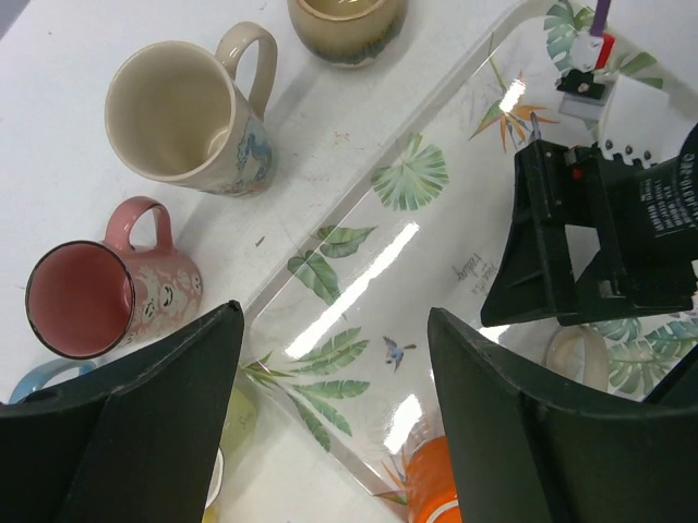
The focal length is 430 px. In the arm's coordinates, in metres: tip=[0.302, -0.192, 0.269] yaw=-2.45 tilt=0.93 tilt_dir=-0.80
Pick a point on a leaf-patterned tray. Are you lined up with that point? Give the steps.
Leaf-patterned tray: at (410, 244)
Going straight down, the gripper lands at: (372, 295)
Error right in the image ≈ 0.035 m
Error up in the image ≈ 0.047 m
Image right, in the arm's axes = (cos(yaw), sin(yaw)) = (cos(-2.45), sin(-2.45)) = (-0.770, -0.638)
Image up, in the arm's axes = (-sin(yaw), cos(yaw)) = (0.638, -0.770)
Move = error right × image right + error up × image up = 0.035 × (-0.770, -0.638) + 0.047 × (0.638, -0.770) = (0.003, -0.059) m
Target = tip + move = (0.302, -0.192) + (0.003, -0.059) = (0.305, -0.251) m
Distance to move = √(0.003² + (-0.059)²) = 0.059 m
Lined up (within 0.02 m)? 0.059 ≥ 0.02, so no
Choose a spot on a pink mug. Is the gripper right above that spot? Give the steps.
Pink mug: at (107, 294)
Going straight down, the gripper lands at: (372, 295)
Error right in the image ≈ -0.241 m
Error up in the image ≈ -0.001 m
Image right, in the arm's axes = (cos(yaw), sin(yaw)) = (cos(-2.45), sin(-2.45)) = (-0.770, -0.638)
Image up, in the arm's axes = (-sin(yaw), cos(yaw)) = (0.638, -0.770)
Move = error right × image right + error up × image up = -0.241 × (-0.770, -0.638) + (-0.001) × (0.638, -0.770) = (0.185, 0.155) m
Target = tip + move = (0.302, -0.192) + (0.185, 0.155) = (0.487, -0.037) m
Distance to move = √(0.185² + 0.155²) = 0.241 m
Lined up (within 0.02 m)? 0.241 ≥ 0.02, so no
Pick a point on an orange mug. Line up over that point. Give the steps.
Orange mug: at (432, 496)
Going straight down, the gripper lands at: (372, 295)
Error right in the image ≈ 0.049 m
Error up in the image ≈ -0.146 m
Image right, in the arm's axes = (cos(yaw), sin(yaw)) = (cos(-2.45), sin(-2.45)) = (-0.770, -0.638)
Image up, in the arm's axes = (-sin(yaw), cos(yaw)) = (0.638, -0.770)
Move = error right × image right + error up × image up = 0.049 × (-0.770, -0.638) + (-0.146) × (0.638, -0.770) = (-0.131, 0.081) m
Target = tip + move = (0.302, -0.192) + (-0.131, 0.081) = (0.171, -0.111) m
Distance to move = √((-0.131)² + 0.081²) = 0.154 m
Lined up before moving (within 0.02 m)? 0.154 ≥ 0.02, so no
